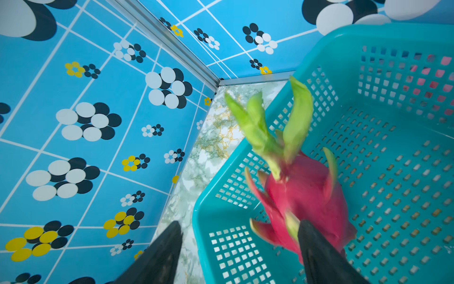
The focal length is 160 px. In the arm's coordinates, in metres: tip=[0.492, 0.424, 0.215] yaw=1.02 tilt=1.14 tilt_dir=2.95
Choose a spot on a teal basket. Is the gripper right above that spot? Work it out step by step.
Teal basket: pixel (376, 73)
Spot straight below the gripper: (318, 238)
Offset right in the picture ≈ 0.129 m
Offset up in the picture ≈ 0.176 m
Picture right, in the arm's axes = (cos(yaw), sin(yaw)) = (cos(1.02), sin(1.02)) = (0.523, 0.852)
Picture up, in the arm's axes = (-sin(yaw), cos(yaw)) = (-0.852, 0.523)
Move = offset right × picture right + offset up × picture up = 0.129 × (0.523, 0.852) + 0.176 × (-0.852, 0.523) = (-0.082, 0.202) m
Goal = tip + move = (0.492, 0.424) + (-0.082, 0.202) = (0.410, 0.626) m
Distance to move = √((-0.082)² + 0.202²) = 0.218 m
Lined up (within 0.02 m)? 0.218 ≥ 0.02, so no
